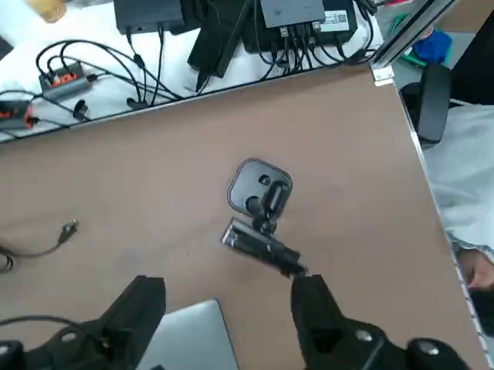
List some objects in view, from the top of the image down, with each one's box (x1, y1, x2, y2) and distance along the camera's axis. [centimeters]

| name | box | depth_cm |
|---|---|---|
| black power adapter | [188, 0, 252, 89] | 64.8 |
| black power adapter | [242, 0, 357, 53] | 69.4 |
| black cable | [335, 0, 374, 66] | 71.2 |
| black cable | [127, 27, 147, 103] | 67.2 |
| black cable | [288, 27, 303, 72] | 69.6 |
| black chair armrest | [401, 64, 452, 144] | 82.1 |
| black cable | [27, 116, 73, 127] | 63.6 |
| black cable | [0, 220, 79, 273] | 61.2 |
| silver laptop | [137, 300, 239, 370] | 60.4 |

